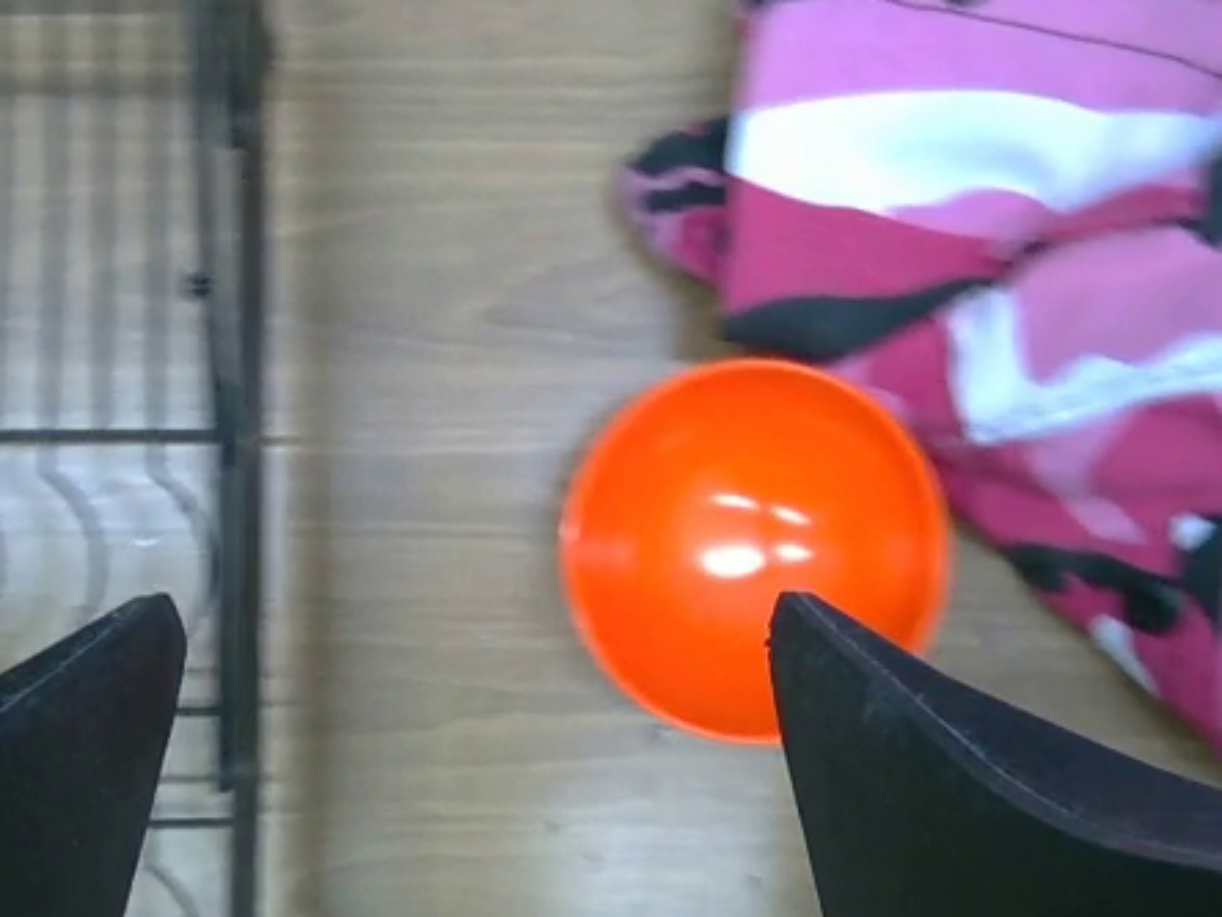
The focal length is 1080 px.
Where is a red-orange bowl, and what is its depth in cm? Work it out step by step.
Position in the image: (755, 543)
Endpoints: (583, 643), (912, 442)
Size in pixels = sqrt((912 - 583)**2 + (643 - 442)**2) = 386 px
True size ~ 11.4 cm
Depth = focal length * true size / size in pixels = 1080 * 11.4 / 386 = 31.9 cm
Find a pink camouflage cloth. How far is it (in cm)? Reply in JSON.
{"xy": [1085, 117], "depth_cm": 31.5}
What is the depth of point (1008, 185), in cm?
32.3
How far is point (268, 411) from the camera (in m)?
0.37
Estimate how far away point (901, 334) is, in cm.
31.9
